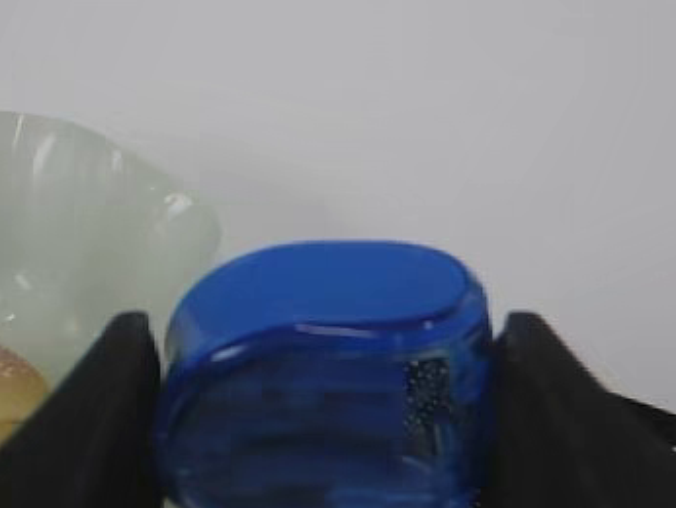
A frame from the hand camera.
### What is the distance between the camera and the blue pencil sharpener at (325, 426), in mm? Just the number.
110

### Distance of point (83, 507) from the lens, in mm? Just the number.
80

### Compared with point (338, 53), is point (661, 503) farther from the camera? (Y/N)
N

### What's the spatial distance between point (403, 346) and the blue pencil sharpener at (325, 426), in mm? Just the number.
14

